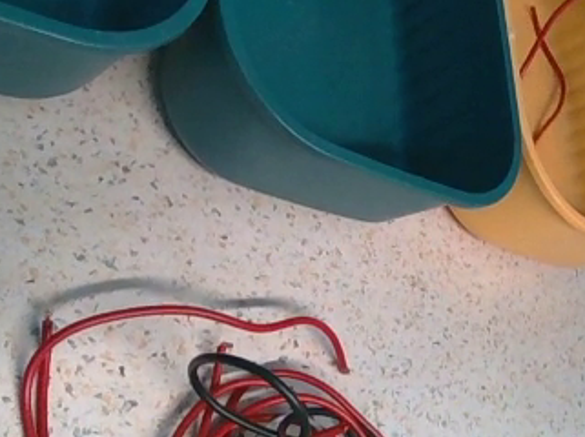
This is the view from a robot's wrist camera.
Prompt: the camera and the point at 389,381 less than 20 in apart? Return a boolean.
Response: true

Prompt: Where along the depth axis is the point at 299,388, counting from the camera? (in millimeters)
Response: 287

